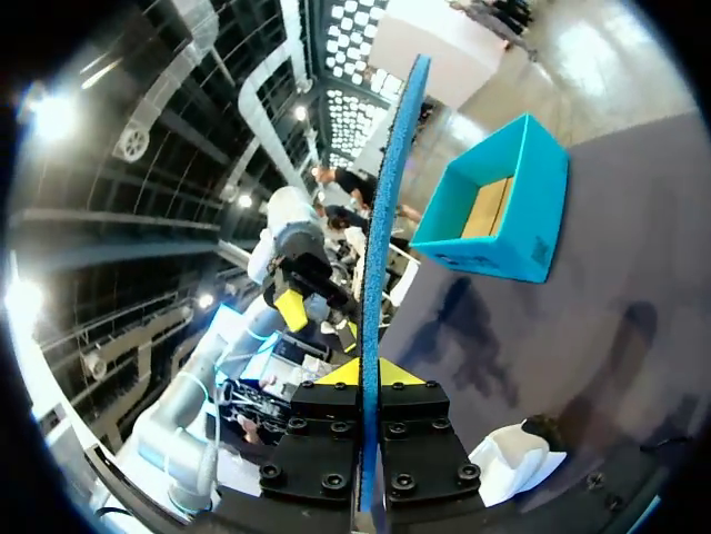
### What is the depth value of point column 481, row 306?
0.46 m

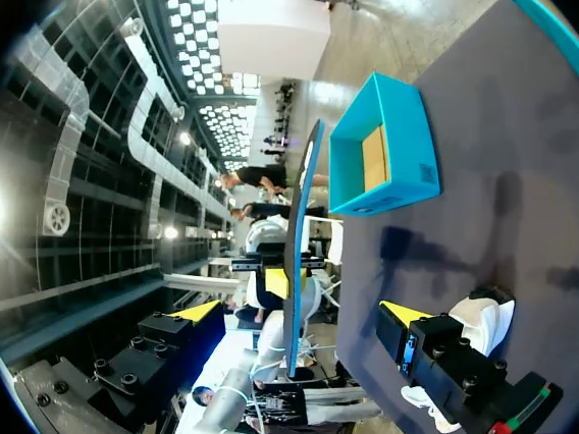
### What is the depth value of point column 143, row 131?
4.59 m

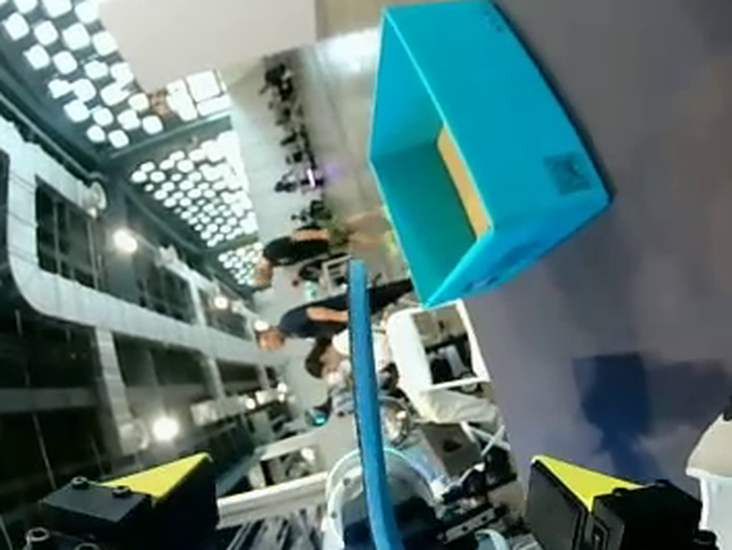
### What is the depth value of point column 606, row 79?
0.33 m

